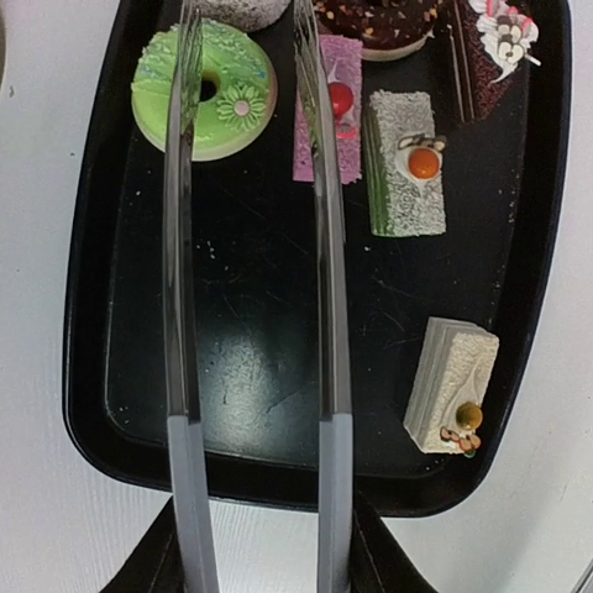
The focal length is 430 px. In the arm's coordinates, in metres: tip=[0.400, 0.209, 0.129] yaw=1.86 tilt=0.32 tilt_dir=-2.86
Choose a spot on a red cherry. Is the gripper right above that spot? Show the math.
Red cherry: pixel (344, 93)
Where the gripper would land: (266, 361)
Error right in the image ≈ 0.032 m
Error up in the image ≈ 0.123 m
Image right, in the arm's axes = (cos(yaw), sin(yaw)) = (cos(1.86), sin(1.86)) = (-0.285, 0.958)
Image up, in the arm's axes = (-sin(yaw), cos(yaw)) = (-0.958, -0.285)
Move = error right × image right + error up × image up = 0.032 × (-0.285, 0.958) + 0.123 × (-0.958, -0.285) = (-0.127, -0.004) m
New position = tip + move = (0.400, 0.209) + (-0.127, -0.004) = (0.273, 0.205) m
Distance to move = √((-0.127)² + (-0.004)²) = 0.127 m
Lined up (within 0.02 m)? 0.127 ≥ 0.02, so no
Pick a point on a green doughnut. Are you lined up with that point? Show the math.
Green doughnut: pixel (231, 120)
Where the gripper would land: (266, 361)
Error right in the image ≈ -0.013 m
Error up in the image ≈ 0.114 m
Image right, in the arm's axes = (cos(yaw), sin(yaw)) = (cos(1.86), sin(1.86)) = (-0.285, 0.958)
Image up, in the arm's axes = (-sin(yaw), cos(yaw)) = (-0.958, -0.285)
Move = error right × image right + error up × image up = -0.013 × (-0.285, 0.958) + 0.114 × (-0.958, -0.285) = (-0.106, -0.045) m
New position = tip + move = (0.400, 0.209) + (-0.106, -0.045) = (0.294, 0.164) m
Distance to move = √((-0.106)² + (-0.045)²) = 0.115 m
Lined up (within 0.02 m)? 0.115 ≥ 0.02, so no
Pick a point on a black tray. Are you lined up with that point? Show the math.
Black tray: pixel (481, 272)
Where the gripper would land: (266, 361)
Error right in the image ≈ 0.119 m
Error up in the image ≈ 0.046 m
Image right, in the arm's axes = (cos(yaw), sin(yaw)) = (cos(1.86), sin(1.86)) = (-0.285, 0.958)
Image up, in the arm's axes = (-sin(yaw), cos(yaw)) = (-0.958, -0.285)
Move = error right × image right + error up × image up = 0.119 × (-0.285, 0.958) + 0.046 × (-0.958, -0.285) = (-0.078, 0.101) m
New position = tip + move = (0.400, 0.209) + (-0.078, 0.101) = (0.322, 0.310) m
Distance to move = √((-0.078)² + 0.101²) = 0.128 m
Lined up (within 0.02 m)? 0.128 ≥ 0.02, so no
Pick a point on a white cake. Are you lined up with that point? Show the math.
White cake: pixel (442, 420)
Where the gripper would land: (266, 361)
Error right in the image ≈ 0.087 m
Error up in the image ≈ -0.024 m
Image right, in the arm's axes = (cos(yaw), sin(yaw)) = (cos(1.86), sin(1.86)) = (-0.285, 0.958)
Image up, in the arm's axes = (-sin(yaw), cos(yaw)) = (-0.958, -0.285)
Move = error right × image right + error up × image up = 0.087 × (-0.285, 0.958) + (-0.024) × (-0.958, -0.285) = (-0.002, 0.090) m
New position = tip + move = (0.400, 0.209) + (-0.002, 0.090) = (0.398, 0.299) m
Distance to move = √((-0.002)² + 0.090²) = 0.090 m
Lined up (within 0.02 m)? 0.090 ≥ 0.02, so no
